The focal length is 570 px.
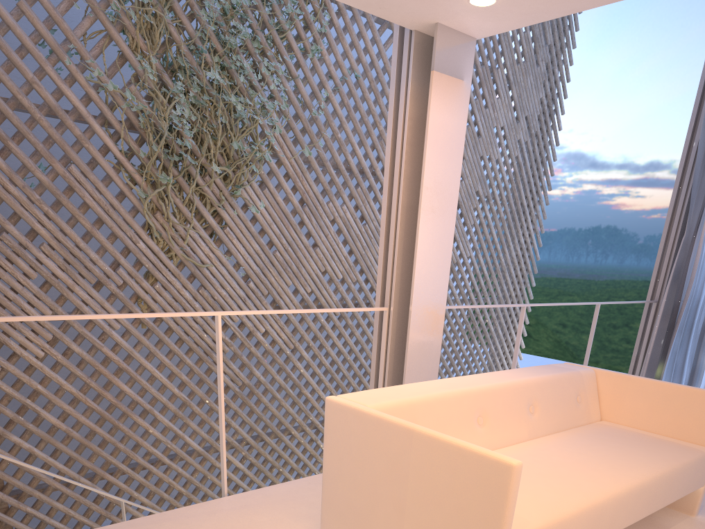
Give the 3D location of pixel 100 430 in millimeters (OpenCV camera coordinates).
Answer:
(-1199, 734, 2630)

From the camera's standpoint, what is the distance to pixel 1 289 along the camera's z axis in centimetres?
239

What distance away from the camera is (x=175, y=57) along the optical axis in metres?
3.01

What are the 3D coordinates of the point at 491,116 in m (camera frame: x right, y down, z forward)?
(1.00, -0.98, 4.80)

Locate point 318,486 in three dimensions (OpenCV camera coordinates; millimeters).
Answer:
(-101, 607, 1563)

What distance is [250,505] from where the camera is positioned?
1409 mm

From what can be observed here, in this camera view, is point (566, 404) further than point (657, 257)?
No

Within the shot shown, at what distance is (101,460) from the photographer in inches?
159

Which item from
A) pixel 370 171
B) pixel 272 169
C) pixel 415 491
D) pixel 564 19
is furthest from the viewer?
pixel 564 19

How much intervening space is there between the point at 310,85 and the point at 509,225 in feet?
7.57

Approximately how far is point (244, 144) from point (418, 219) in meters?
1.70

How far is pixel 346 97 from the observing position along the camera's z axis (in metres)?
3.72

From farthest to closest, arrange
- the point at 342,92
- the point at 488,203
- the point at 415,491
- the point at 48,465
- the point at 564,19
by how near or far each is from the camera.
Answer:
1. the point at 564,19
2. the point at 488,203
3. the point at 342,92
4. the point at 48,465
5. the point at 415,491

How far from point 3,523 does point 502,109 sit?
4247mm

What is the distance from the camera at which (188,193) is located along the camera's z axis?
3003 millimetres

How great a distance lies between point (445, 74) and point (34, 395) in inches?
80.5

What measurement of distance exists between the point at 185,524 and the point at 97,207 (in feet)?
5.75

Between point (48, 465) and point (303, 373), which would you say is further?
point (303, 373)

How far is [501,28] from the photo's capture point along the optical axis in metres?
1.74

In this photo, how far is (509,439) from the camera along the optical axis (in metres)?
1.42

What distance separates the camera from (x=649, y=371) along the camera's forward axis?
286cm

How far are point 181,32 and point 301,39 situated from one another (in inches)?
27.3

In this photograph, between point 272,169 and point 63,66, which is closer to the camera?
point 272,169
